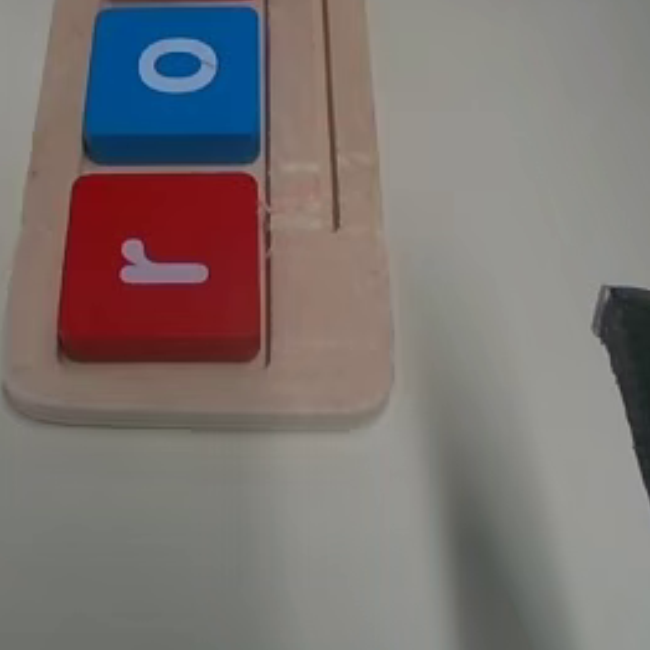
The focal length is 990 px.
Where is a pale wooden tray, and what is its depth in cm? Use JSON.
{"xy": [353, 286], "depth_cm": 14.6}
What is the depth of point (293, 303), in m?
0.144
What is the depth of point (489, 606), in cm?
12.5
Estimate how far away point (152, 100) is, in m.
0.162
